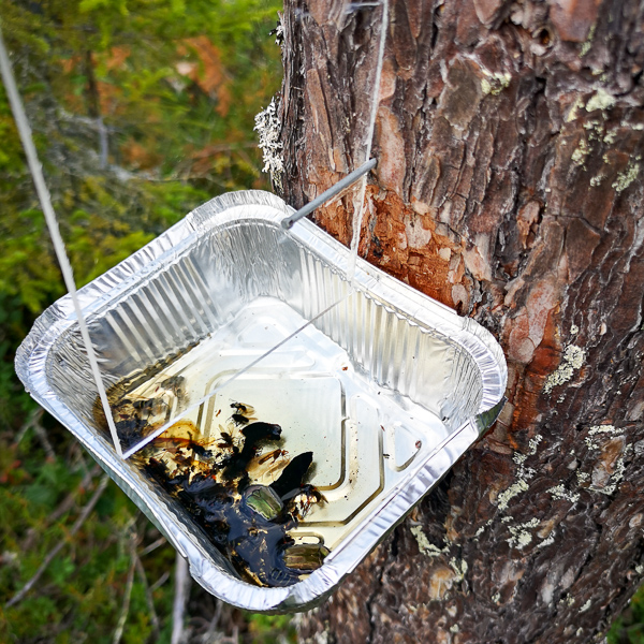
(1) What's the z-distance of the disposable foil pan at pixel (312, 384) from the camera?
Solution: 44.7 cm
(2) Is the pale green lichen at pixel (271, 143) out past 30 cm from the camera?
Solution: yes
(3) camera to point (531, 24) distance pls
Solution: 28.8 cm
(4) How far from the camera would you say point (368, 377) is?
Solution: 44.7 cm
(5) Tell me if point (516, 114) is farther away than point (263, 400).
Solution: no
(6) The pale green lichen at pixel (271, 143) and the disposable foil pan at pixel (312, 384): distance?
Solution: 12.7 cm
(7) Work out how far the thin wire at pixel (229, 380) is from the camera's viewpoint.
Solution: 43.0 cm
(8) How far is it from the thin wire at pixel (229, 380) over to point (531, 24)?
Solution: 22.6 cm
